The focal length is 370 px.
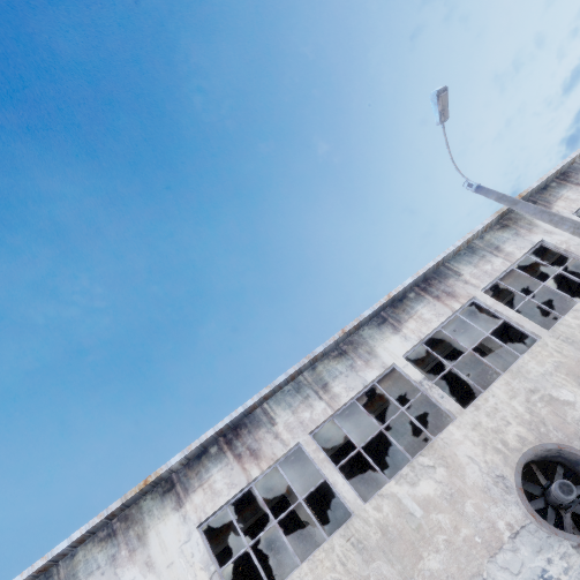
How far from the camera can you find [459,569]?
8.21m

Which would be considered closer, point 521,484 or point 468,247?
point 521,484

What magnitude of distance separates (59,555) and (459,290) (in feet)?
50.5

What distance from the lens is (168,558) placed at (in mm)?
9987

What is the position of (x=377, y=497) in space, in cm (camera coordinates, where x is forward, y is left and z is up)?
(967, -242, -573)

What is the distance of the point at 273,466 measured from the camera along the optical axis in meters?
11.1

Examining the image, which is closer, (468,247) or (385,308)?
(385,308)

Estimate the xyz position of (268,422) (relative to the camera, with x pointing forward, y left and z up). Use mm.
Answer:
(11969, 692, -4415)

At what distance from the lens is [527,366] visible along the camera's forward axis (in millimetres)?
11062

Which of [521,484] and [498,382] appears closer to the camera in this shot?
[521,484]

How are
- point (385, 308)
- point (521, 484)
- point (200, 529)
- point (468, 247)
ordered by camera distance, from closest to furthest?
point (521, 484), point (200, 529), point (385, 308), point (468, 247)

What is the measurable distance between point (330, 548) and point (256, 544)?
36.8ft

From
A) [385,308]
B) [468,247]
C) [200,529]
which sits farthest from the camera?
[468,247]

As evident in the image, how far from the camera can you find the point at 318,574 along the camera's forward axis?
8854 mm

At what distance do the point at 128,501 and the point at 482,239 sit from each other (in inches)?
627

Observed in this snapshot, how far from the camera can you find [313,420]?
11632 millimetres

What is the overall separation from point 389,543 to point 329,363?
5646 mm

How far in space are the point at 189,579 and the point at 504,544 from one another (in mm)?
8093

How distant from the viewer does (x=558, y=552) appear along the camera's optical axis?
793cm

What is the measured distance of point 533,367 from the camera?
36.1 feet

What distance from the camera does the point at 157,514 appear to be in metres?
10.9

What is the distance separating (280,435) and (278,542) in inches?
574

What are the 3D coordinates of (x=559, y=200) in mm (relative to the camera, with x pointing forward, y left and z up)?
(15525, -11688, 3829)
